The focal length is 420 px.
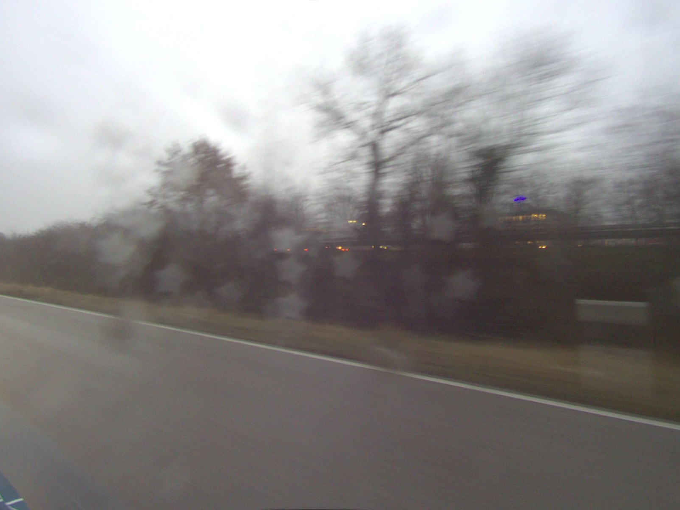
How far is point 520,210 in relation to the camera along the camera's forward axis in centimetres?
973

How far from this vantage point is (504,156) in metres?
10.7

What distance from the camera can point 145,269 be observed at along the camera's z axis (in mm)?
19144

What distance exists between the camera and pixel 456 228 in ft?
32.6

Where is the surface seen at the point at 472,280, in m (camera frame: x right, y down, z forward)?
(2.91, 0.54, 9.52)

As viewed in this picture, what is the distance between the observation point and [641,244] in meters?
9.19

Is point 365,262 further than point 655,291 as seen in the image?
Yes

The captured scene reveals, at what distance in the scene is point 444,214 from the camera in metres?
10.6

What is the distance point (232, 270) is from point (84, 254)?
14214 mm

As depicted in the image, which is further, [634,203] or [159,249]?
[159,249]

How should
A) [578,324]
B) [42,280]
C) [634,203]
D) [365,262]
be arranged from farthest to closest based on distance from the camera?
[42,280], [365,262], [634,203], [578,324]

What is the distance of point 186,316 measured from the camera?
11021 millimetres

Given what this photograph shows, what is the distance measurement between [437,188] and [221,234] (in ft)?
30.6

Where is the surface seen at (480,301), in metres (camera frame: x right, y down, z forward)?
(3.01, 0.96, 9.34)

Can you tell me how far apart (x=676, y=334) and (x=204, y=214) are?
16.7 meters

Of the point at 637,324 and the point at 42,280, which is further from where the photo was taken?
the point at 42,280

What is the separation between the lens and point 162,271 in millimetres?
18254

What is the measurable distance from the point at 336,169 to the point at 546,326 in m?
13.9

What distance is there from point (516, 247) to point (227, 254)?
10.8 metres

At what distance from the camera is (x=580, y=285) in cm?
868

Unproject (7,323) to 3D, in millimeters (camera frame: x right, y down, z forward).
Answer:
(-8288, 1654, 10131)

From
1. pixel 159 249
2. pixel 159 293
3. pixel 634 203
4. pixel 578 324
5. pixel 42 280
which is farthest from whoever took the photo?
pixel 42 280

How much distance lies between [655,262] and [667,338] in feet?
8.38
